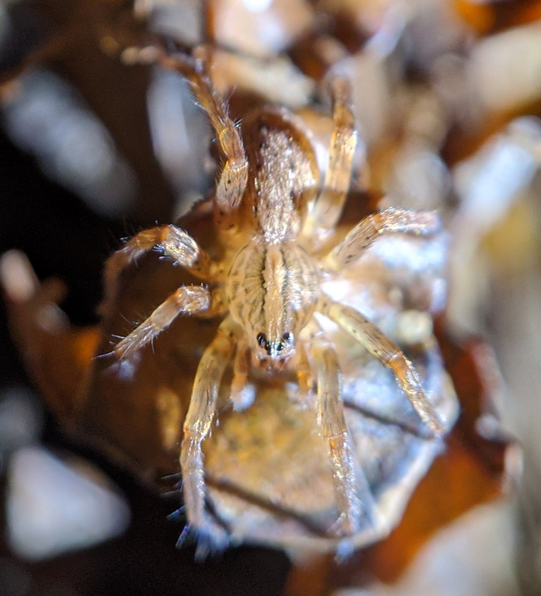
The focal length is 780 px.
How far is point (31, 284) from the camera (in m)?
0.03
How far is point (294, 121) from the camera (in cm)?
2.6
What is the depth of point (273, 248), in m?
0.03
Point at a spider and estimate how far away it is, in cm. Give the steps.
Pixel: (272, 283)
Opposite edges: (201, 47), (333, 533)
Apparent size = √((333 - 201)² + (533 - 47)²) = 504 px
Real size ≈ 1.6 cm
Depth = focal length · real size / apparent size = 780 · 1.6 / 504 = 2.5 cm
